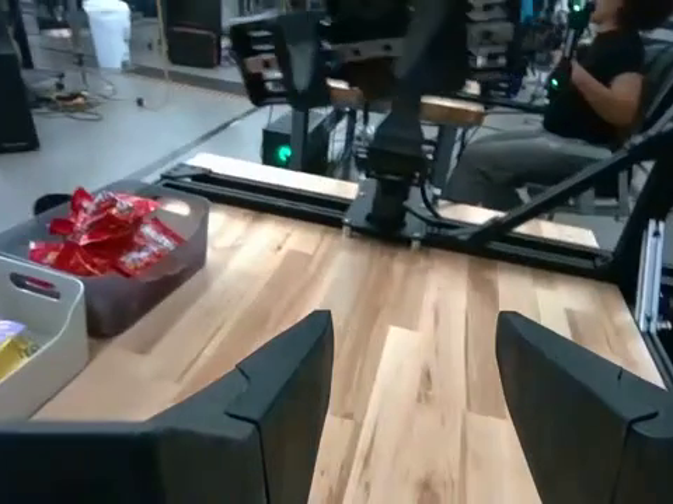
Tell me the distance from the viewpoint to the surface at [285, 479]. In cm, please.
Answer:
around 6.9 centimetres
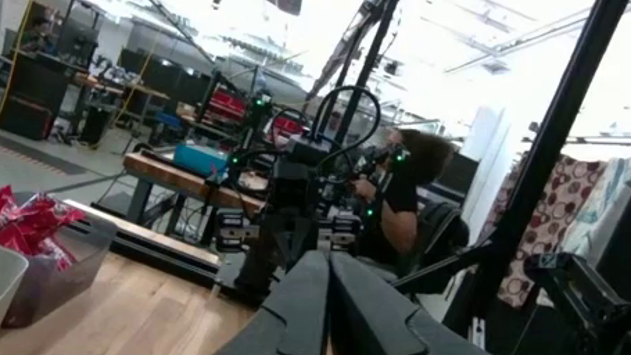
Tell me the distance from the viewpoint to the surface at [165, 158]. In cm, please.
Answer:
around 194.1 centimetres
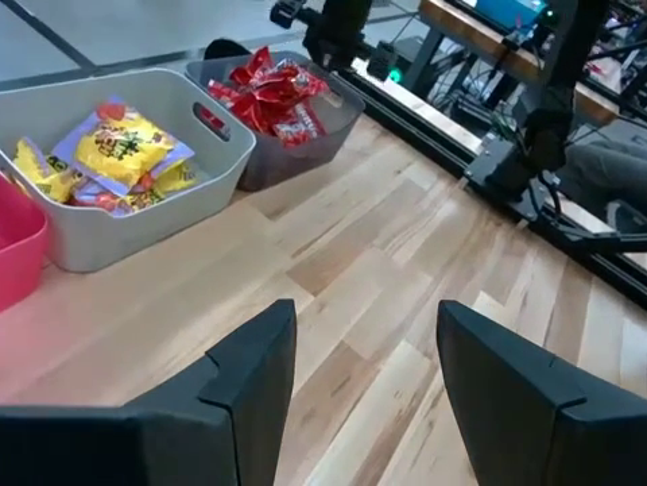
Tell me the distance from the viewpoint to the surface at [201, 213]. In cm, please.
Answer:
around 42.3 centimetres
